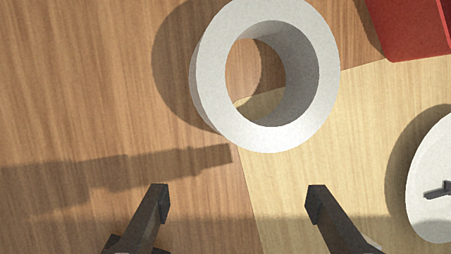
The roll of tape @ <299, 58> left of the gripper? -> Nope
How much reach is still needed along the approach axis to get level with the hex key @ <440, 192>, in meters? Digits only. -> 0.106
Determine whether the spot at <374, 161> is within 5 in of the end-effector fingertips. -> Nope
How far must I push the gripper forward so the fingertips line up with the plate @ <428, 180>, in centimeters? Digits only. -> 11.2
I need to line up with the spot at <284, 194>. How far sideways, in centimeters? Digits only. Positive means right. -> +5.5
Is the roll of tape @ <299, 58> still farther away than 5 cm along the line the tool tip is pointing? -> Yep
